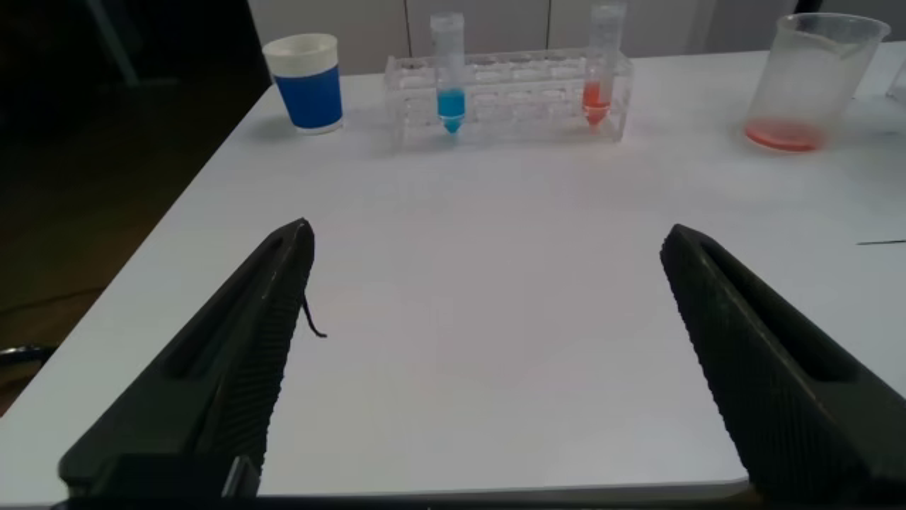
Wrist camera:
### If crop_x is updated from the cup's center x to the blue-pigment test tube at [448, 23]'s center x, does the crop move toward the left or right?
right

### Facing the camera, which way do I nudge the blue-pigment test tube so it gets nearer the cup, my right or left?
right

